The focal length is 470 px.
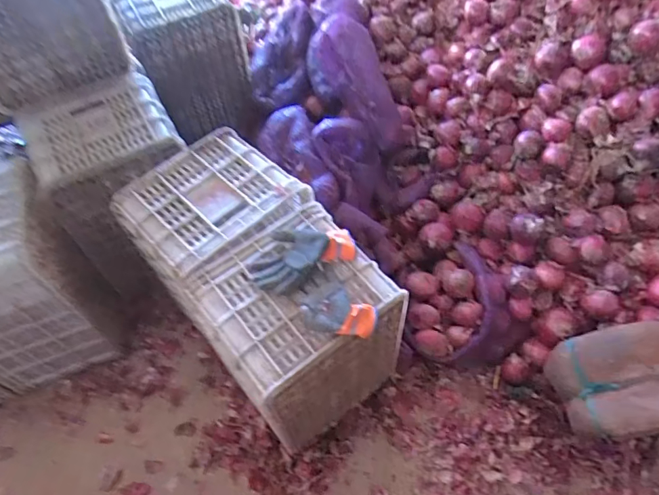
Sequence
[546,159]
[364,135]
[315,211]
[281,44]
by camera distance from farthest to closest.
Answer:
[281,44] > [364,135] > [546,159] > [315,211]

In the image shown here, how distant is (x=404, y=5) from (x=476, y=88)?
52.1 cm

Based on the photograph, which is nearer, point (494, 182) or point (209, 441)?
point (209, 441)

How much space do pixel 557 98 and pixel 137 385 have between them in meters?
1.471

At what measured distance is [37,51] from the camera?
122.7 cm

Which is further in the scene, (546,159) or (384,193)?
(384,193)

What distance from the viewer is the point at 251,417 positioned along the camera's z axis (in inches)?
49.65

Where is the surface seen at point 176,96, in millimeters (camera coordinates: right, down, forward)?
(-579, -566, 1823)

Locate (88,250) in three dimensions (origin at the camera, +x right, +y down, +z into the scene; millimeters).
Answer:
(-675, 11, 1327)

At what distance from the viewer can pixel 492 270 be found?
53.67 inches

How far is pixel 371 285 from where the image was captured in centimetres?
91.9

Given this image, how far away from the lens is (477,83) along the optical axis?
1439 mm

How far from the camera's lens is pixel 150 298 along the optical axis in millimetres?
1564

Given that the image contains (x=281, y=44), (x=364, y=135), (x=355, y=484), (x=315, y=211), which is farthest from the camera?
(x=281, y=44)

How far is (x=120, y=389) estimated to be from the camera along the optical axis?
4.498 ft

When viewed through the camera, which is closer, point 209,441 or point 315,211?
point 315,211

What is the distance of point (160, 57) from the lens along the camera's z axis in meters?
1.683

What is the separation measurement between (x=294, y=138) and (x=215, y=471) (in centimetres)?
99.4

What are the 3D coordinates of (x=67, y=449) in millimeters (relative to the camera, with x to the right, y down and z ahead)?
(-724, 560, 1281)

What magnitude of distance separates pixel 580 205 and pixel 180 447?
49.85 inches

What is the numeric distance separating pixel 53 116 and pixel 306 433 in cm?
106.9

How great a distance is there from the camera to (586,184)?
1.301 meters

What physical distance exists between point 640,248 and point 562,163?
0.302 m
